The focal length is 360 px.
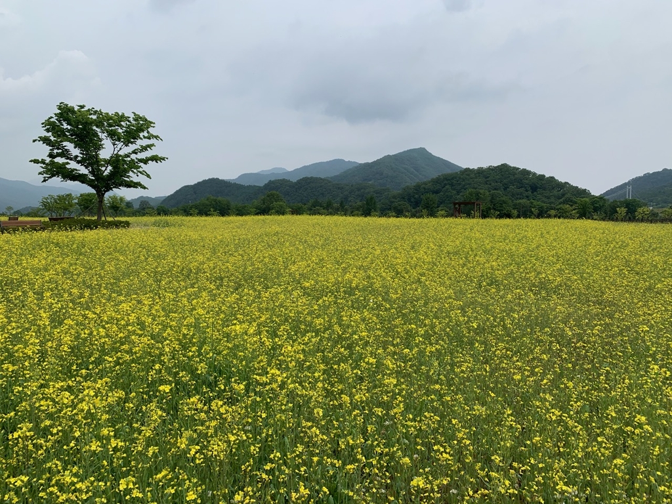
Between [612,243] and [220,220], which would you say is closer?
[612,243]

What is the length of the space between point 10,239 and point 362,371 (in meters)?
17.5

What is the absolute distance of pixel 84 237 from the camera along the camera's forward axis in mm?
16422

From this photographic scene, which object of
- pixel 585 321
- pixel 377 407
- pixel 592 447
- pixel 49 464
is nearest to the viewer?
pixel 49 464

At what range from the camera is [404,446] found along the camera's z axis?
3.48m

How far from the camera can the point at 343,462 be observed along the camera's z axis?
3412mm

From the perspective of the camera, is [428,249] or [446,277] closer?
[446,277]

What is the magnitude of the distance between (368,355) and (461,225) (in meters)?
25.9

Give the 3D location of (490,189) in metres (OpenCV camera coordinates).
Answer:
(34.09, -13.83, 79.25)

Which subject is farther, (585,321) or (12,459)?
(585,321)

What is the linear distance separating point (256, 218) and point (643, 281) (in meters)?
32.5

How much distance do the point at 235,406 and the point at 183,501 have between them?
0.92 m

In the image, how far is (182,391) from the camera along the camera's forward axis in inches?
171

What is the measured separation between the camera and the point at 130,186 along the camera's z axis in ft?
96.5

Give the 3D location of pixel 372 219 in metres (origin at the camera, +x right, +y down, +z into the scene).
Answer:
(3.89, -3.47, 38.34)

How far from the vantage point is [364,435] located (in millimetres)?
3779

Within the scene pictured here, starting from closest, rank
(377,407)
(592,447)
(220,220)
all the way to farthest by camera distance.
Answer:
(592,447), (377,407), (220,220)

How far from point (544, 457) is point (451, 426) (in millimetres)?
865

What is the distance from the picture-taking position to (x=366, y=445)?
11.8ft

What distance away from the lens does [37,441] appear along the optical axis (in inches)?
119

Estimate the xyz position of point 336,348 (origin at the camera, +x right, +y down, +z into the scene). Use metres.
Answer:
(0.01, 1.43, 5.36)

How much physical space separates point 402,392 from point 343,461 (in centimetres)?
113

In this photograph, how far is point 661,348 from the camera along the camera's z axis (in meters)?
5.56
